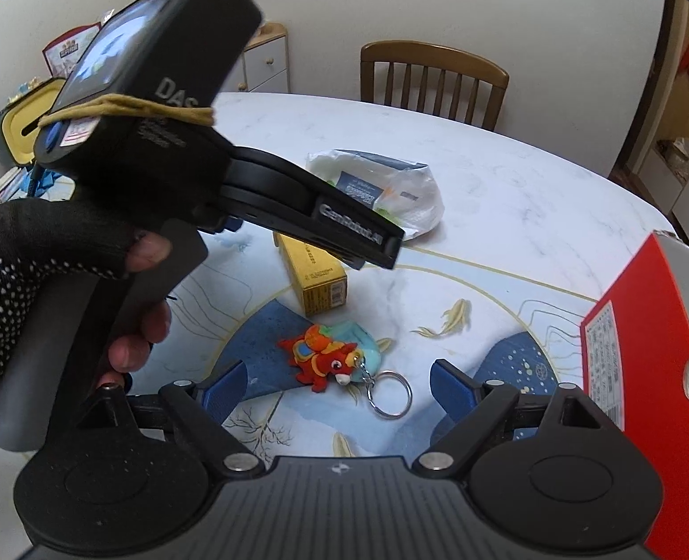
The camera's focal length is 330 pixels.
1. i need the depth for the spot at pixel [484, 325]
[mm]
227 mm.
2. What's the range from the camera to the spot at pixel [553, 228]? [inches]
11.9 in.
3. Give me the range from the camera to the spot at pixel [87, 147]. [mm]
59 mm.
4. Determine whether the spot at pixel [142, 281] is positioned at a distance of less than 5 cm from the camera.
No.
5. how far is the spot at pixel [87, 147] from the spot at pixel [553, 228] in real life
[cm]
37.7 cm.
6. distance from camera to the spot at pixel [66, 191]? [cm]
34.3 cm.
